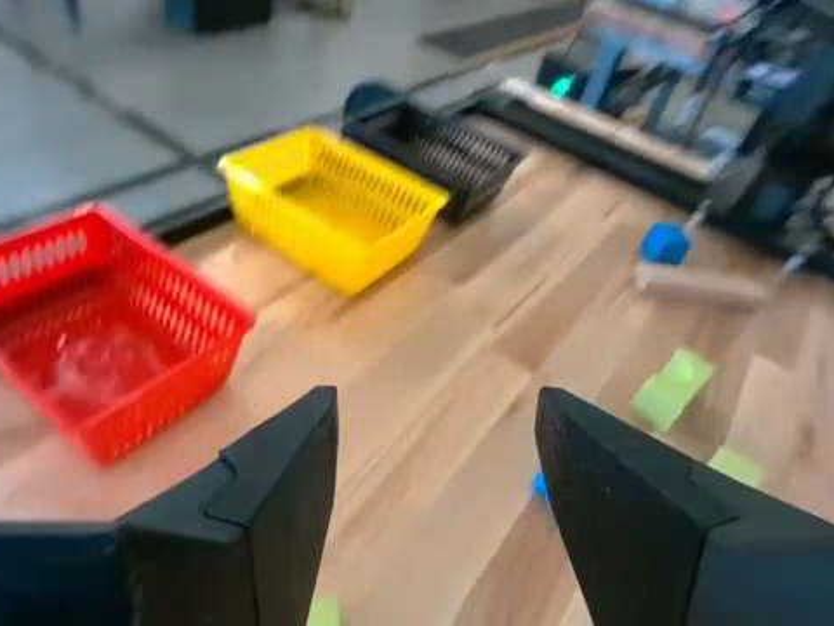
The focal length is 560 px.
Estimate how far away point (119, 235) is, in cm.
36.6
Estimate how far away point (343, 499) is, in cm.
31.4
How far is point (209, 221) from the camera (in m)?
0.461
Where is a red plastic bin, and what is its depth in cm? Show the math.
Position in the image: (89, 313)
Edge pixels: (13, 236), (191, 406)
Size in the image = √((191 - 13)² + (406 - 236)²) = 246 px
True size ≈ 15.1 cm
Distance from the camera = focal length × true size / size in the image = 560 × 15.1 / 246 = 34.4 cm
